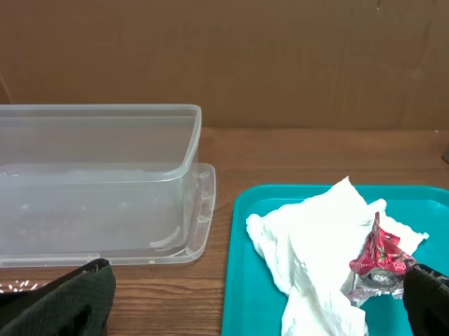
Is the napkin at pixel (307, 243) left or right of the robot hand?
Should be right.
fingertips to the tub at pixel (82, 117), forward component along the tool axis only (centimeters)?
Around 30.7 centimeters to go.
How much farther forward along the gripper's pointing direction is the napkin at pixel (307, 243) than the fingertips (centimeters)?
17.0 centimeters more.
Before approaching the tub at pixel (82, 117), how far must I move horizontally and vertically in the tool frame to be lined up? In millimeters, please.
To line the gripper up with the tub at pixel (82, 117) in its own frame, it should move 231 millimeters left and 39 millimeters down.
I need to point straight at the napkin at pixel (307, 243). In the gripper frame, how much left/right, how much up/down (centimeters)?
Move the gripper 4.6 centimeters right and 12.8 centimeters down.
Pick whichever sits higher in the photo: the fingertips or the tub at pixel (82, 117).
In the photo, the tub at pixel (82, 117) appears higher than the fingertips.
